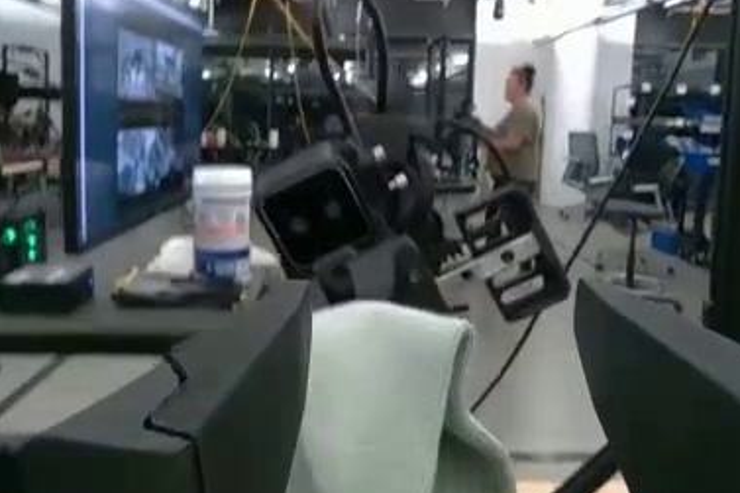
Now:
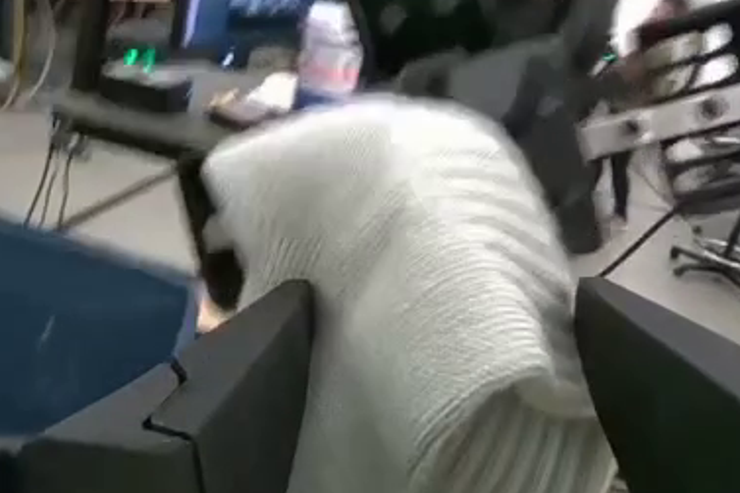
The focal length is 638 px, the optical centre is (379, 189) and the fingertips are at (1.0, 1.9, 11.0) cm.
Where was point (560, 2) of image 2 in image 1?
[404, 193]
